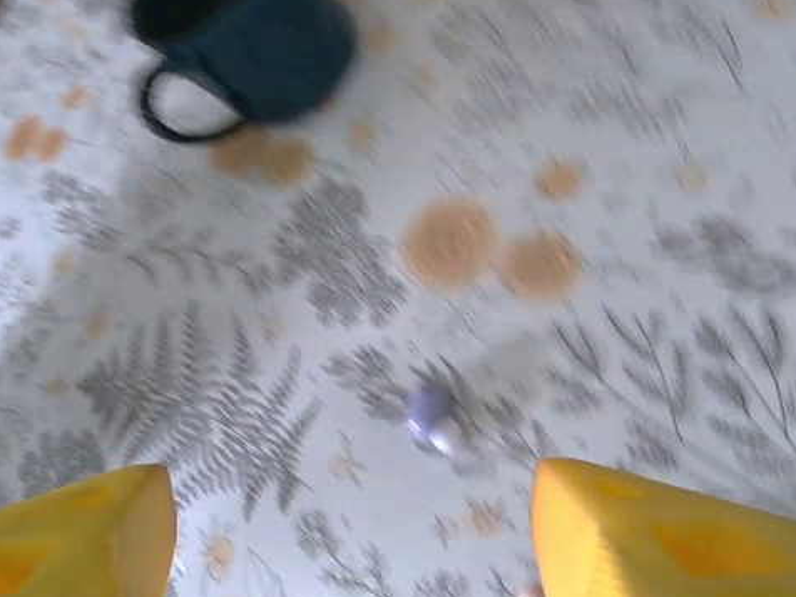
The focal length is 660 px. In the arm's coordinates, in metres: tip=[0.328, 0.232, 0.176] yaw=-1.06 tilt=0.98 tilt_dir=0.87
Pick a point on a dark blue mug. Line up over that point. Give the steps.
Dark blue mug: at (243, 19)
Spot straight below the gripper: (577, 529)
Offset right in the picture: about -0.090 m
Offset up in the picture: about 0.203 m
Picture right, in the arm's axes = (cos(yaw), sin(yaw)) = (cos(-1.06), sin(-1.06)) = (0.489, -0.872)
Picture up, in the arm's axes = (-sin(yaw), cos(yaw)) = (0.872, 0.489)
Move = offset right * picture right + offset up * picture up = -0.090 * (0.489, -0.872) + 0.203 * (0.872, 0.489) = (0.133, 0.178) m
Target = tip + move = (0.328, 0.232) + (0.133, 0.178) = (0.461, 0.410) m
Distance to move = sqrt(0.133^2 + 0.178^2) = 0.222 m
Already lined up (within 0.02 m)? 0.222 >= 0.02, so no
